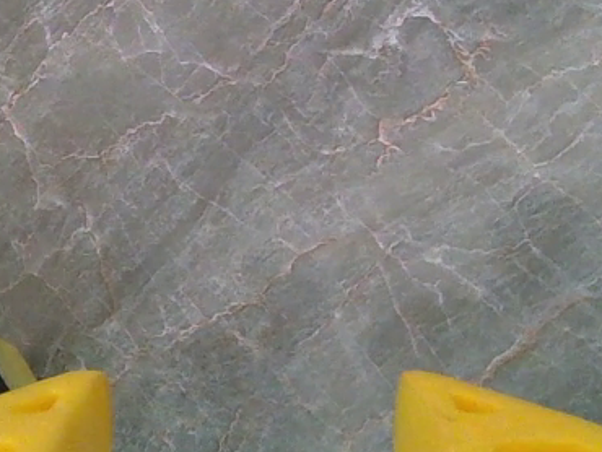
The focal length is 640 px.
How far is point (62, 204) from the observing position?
22.8 centimetres

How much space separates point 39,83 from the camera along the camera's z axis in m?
0.233

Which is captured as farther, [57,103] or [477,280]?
[57,103]

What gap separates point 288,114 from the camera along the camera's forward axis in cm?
19.9

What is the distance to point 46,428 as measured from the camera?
73 millimetres

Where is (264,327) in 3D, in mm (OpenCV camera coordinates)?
(-12, 31, 201)

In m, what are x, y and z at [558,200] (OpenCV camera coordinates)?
(0.068, -0.007, 0.174)

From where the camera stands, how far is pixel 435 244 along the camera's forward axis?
0.605ft

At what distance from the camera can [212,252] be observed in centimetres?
20.7

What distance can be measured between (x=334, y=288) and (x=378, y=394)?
0.032 m

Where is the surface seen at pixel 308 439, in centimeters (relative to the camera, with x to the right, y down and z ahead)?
(0.2, 6.3, 19.6)

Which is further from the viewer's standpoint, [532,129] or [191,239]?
[191,239]

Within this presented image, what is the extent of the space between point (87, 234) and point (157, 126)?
0.155 ft

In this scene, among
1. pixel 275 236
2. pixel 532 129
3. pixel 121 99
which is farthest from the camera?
pixel 121 99

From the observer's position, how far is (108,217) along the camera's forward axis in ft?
0.724

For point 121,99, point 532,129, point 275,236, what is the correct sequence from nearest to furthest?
1. point 532,129
2. point 275,236
3. point 121,99

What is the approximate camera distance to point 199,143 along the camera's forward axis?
0.687 feet

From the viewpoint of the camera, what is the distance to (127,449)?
21.6cm

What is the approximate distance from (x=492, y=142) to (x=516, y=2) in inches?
1.58

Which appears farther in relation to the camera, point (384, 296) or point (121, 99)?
point (121, 99)

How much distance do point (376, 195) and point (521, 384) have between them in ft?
0.208

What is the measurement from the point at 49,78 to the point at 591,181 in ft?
0.612

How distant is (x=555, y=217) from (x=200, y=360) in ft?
0.377
